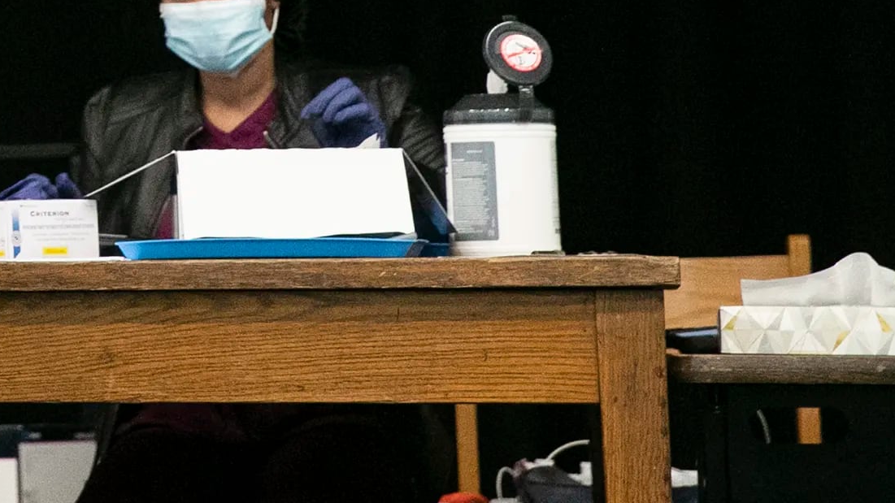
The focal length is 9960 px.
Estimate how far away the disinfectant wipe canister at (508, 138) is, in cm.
1168.8
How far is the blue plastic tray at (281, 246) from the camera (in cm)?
1164.6
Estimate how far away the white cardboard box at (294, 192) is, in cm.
1165.3
